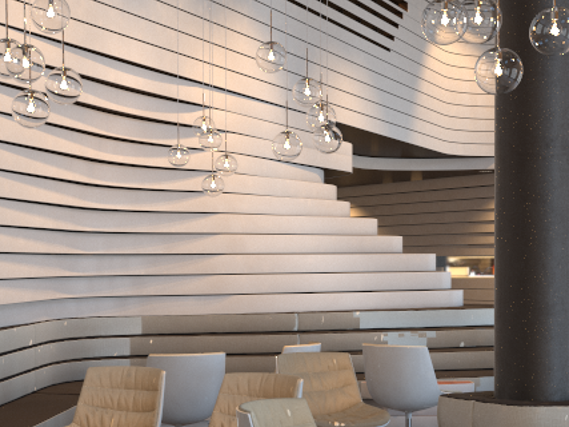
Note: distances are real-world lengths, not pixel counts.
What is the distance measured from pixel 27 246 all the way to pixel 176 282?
2.20m

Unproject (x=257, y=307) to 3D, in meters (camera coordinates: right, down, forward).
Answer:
(-0.24, 0.85, 10.55)

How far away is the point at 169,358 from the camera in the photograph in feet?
25.1

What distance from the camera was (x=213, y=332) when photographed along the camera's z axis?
1038 centimetres

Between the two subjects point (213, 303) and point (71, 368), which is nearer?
point (71, 368)

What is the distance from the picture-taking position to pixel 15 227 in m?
8.41

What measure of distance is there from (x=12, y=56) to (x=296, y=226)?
6422mm

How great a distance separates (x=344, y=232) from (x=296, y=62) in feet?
5.88

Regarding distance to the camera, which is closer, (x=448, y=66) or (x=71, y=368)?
(x=71, y=368)

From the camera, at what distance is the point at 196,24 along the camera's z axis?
994 cm

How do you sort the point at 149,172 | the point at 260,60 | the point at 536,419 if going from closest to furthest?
the point at 536,419 < the point at 260,60 < the point at 149,172

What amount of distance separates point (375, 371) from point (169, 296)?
2.40 meters

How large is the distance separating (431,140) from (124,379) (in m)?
10.3

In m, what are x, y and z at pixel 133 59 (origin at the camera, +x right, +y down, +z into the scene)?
(-1.15, -1.16, 8.96)

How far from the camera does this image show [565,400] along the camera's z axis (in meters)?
5.44

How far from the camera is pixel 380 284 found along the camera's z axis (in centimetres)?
1136

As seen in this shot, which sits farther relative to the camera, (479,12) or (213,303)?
(213,303)

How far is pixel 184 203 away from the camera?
1014 centimetres

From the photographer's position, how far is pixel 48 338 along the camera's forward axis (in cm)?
926

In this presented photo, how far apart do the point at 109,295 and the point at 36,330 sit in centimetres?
112

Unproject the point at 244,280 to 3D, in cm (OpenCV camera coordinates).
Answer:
(-36, 60, 1050)

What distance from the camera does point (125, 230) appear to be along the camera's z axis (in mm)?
9776

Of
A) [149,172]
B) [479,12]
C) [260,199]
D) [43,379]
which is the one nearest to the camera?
[479,12]
